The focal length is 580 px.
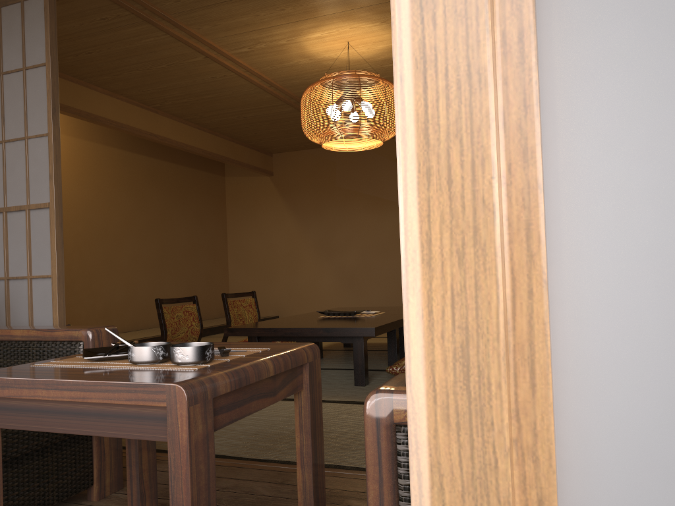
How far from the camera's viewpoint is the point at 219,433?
2.51 metres

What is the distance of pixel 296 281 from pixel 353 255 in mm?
968

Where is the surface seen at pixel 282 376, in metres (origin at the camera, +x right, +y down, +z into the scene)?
(-0.12, 0.24, 1.26)

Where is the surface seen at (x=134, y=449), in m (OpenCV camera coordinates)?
(-0.53, 0.49, 1.54)

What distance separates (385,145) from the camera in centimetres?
806

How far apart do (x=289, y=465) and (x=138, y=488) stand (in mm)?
642

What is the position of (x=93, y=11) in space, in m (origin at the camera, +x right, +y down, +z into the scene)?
(-1.64, -1.71, 3.94)

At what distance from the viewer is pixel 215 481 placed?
984 mm

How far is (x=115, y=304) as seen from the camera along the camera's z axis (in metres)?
6.69

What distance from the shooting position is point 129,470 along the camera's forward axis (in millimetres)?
1544

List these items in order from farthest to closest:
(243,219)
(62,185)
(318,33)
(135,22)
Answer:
(243,219) → (62,185) → (318,33) → (135,22)

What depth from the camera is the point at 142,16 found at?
3983 millimetres

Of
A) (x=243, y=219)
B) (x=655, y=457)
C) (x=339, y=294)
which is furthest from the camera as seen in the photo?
(x=243, y=219)

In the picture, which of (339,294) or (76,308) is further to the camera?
(339,294)

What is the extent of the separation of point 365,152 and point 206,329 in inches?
129

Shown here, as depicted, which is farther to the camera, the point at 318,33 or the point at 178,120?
the point at 178,120

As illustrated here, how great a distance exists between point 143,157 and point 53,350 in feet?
19.1

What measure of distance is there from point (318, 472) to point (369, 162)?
7.05m

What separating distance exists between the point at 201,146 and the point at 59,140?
4.65 m

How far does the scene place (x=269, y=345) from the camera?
140 centimetres

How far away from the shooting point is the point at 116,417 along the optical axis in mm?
1002

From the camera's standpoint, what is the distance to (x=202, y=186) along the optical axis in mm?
8400

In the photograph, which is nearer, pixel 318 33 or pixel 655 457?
pixel 655 457
